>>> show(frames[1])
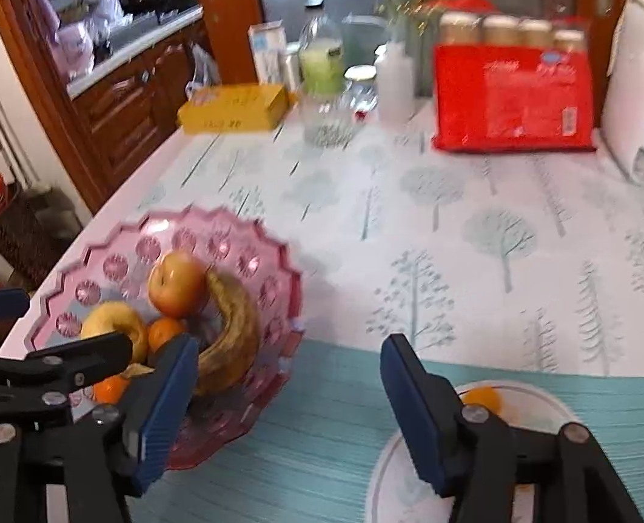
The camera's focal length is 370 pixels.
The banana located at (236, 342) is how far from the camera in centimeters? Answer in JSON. {"value_cm": 27.3}
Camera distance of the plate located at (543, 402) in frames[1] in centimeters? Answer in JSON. {"value_cm": 26.8}
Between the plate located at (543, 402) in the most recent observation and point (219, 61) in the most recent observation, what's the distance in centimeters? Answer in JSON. {"value_cm": 82.8}
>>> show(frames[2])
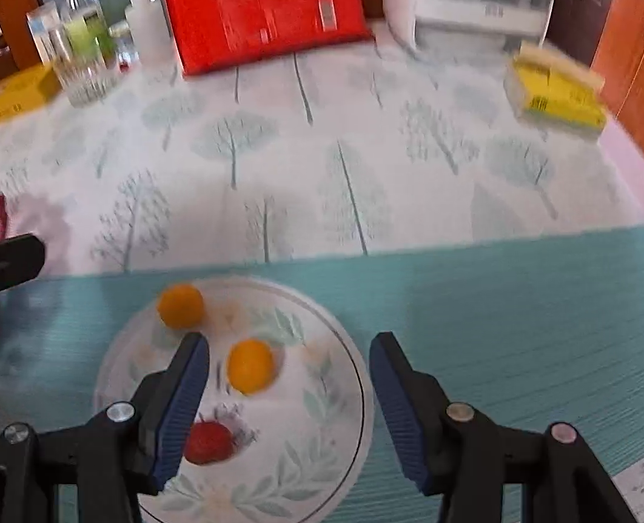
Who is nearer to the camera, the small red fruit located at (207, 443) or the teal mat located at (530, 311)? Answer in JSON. {"value": "small red fruit"}
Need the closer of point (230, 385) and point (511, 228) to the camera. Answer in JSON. {"value": "point (230, 385)"}
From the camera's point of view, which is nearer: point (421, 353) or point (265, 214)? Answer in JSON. {"value": "point (421, 353)"}
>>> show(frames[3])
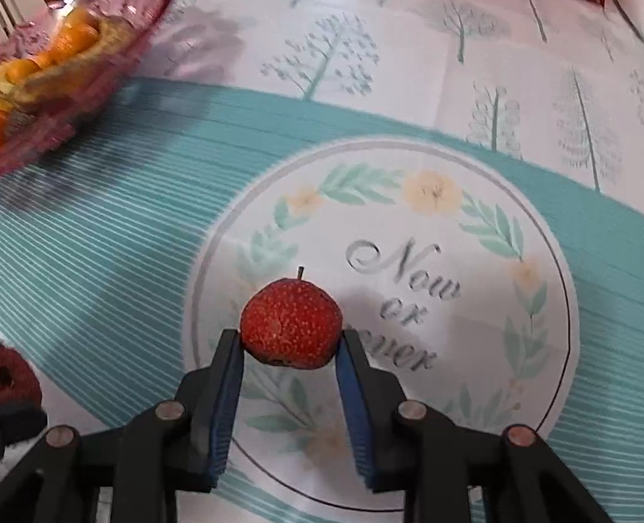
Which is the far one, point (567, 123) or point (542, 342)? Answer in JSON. {"value": "point (567, 123)"}
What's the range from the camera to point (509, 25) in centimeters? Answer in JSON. {"value_cm": 27.3}
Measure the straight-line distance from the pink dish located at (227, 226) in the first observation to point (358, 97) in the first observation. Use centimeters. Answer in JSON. {"value_cm": 38.1}
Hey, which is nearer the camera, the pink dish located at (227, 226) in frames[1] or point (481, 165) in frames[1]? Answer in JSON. {"value": "pink dish located at (227, 226) in frames[1]"}
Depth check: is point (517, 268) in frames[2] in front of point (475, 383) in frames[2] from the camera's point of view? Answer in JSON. {"value": false}
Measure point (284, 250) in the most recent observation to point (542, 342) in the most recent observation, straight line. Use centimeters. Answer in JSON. {"value_cm": 13.9}
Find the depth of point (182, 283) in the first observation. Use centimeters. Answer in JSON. {"value_cm": 31.3}
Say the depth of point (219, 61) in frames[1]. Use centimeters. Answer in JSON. {"value_cm": 70.9}
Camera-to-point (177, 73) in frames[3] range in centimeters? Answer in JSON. {"value_cm": 25.7}
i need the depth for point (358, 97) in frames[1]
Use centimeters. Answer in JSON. {"value_cm": 59.9}
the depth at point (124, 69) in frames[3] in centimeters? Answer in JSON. {"value_cm": 19.0}
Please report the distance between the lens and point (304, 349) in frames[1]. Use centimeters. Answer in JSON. {"value_cm": 33.1}
